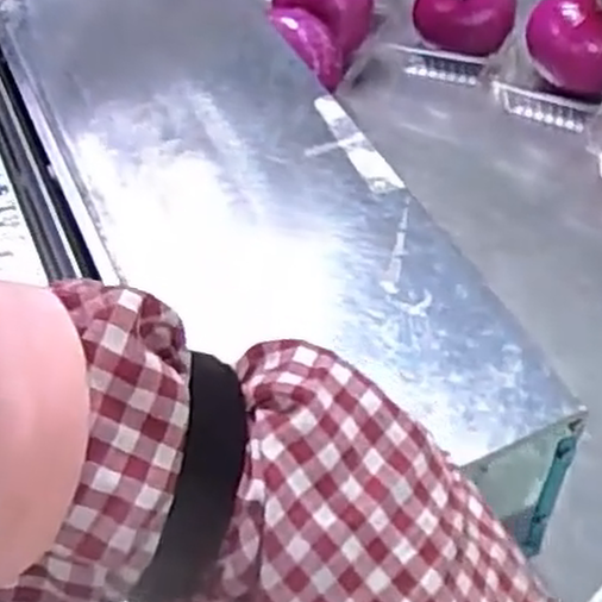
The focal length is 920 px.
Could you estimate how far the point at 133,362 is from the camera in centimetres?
25.6

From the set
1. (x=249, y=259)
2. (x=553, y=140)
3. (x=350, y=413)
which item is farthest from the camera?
(x=553, y=140)

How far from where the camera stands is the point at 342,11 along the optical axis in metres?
0.850

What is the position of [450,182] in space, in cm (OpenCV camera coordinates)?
(14.4, -11.4, 88.0)

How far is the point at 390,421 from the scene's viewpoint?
29.6cm

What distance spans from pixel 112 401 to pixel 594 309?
1.742 ft

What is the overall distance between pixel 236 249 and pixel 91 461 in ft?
0.909

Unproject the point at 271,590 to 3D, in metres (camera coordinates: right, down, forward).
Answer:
(-0.008, 0.085, 0.273)

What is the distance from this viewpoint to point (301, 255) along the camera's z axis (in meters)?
0.508

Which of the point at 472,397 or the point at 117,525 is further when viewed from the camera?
the point at 472,397

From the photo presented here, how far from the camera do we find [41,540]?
0.251 m

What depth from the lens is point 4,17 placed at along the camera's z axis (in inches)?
26.10

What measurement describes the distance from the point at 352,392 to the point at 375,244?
0.227 metres

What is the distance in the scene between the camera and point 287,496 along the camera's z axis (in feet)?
0.904

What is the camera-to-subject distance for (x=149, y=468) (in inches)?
10.26

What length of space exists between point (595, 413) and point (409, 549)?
38.1 cm

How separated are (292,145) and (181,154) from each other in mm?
68

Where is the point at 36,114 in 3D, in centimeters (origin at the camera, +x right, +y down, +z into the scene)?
(-16.7, -11.8, 58.4)

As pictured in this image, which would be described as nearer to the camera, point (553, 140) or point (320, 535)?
point (320, 535)

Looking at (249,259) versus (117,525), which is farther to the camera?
(249,259)

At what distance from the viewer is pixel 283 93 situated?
0.602m

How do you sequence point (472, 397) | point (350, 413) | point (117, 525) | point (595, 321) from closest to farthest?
1. point (117, 525)
2. point (350, 413)
3. point (472, 397)
4. point (595, 321)

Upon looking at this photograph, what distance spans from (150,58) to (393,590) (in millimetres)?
456
